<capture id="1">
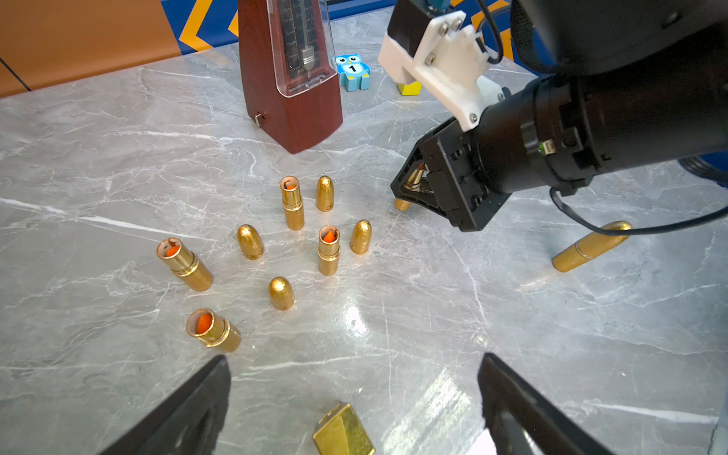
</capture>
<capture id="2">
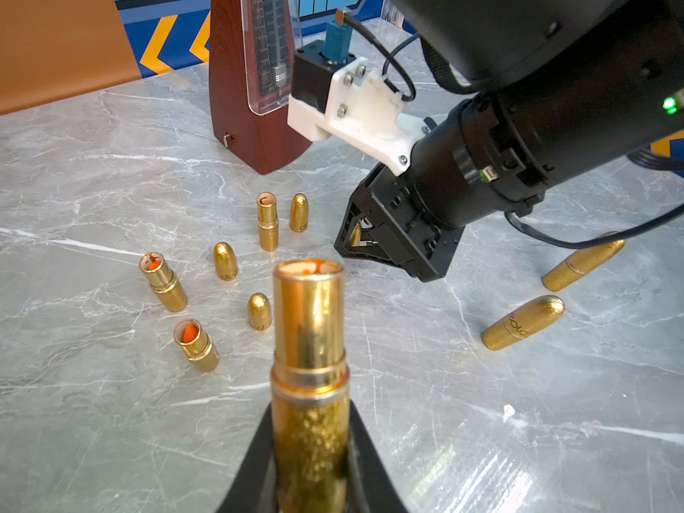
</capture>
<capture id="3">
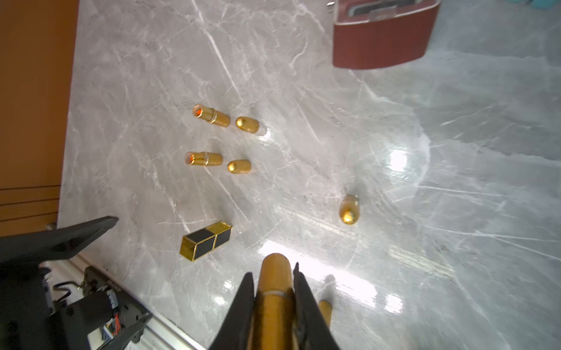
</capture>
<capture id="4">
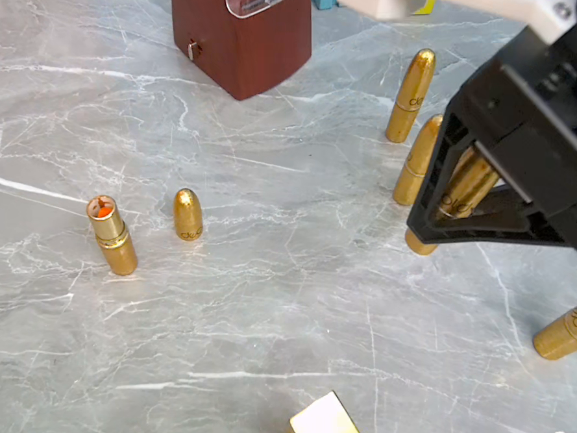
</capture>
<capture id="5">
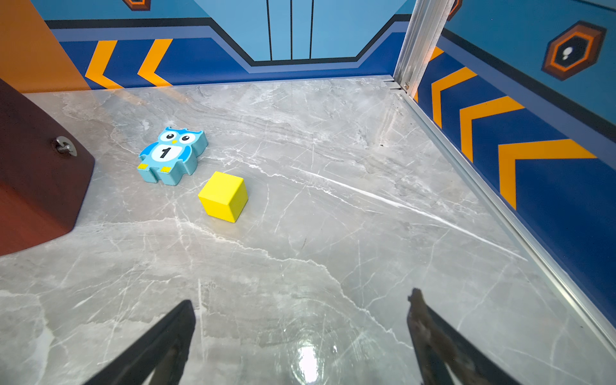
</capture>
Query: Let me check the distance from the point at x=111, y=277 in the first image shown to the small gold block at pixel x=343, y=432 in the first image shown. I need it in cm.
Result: 23 cm
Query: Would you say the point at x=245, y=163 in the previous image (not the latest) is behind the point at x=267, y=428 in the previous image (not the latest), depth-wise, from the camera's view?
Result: Yes
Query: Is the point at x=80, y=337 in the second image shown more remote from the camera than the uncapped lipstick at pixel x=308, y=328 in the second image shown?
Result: Yes
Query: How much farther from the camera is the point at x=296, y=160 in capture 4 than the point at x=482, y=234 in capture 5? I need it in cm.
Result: 14 cm
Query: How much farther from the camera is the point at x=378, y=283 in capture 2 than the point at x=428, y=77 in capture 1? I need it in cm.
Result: 11 cm
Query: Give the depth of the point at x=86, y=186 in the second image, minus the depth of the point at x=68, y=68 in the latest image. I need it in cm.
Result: -7 cm
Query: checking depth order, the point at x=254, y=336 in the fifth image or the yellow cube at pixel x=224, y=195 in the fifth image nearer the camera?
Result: The point at x=254, y=336 in the fifth image
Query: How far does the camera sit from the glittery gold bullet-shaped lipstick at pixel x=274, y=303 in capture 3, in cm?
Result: 7 cm
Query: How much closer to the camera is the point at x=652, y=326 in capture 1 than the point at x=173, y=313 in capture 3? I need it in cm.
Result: 10 cm
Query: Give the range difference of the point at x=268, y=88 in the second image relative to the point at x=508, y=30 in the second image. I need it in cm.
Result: 18 cm
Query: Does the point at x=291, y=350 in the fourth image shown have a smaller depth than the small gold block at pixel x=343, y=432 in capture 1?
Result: No
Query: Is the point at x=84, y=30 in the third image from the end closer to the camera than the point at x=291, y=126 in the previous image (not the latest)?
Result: No
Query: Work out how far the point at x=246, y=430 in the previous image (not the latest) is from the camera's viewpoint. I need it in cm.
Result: 24 cm
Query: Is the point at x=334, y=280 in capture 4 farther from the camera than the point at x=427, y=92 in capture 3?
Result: Yes
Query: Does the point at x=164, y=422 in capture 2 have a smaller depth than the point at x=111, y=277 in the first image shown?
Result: Yes
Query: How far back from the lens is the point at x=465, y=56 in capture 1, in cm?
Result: 17 cm
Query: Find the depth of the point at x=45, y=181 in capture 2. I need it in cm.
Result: 28 cm
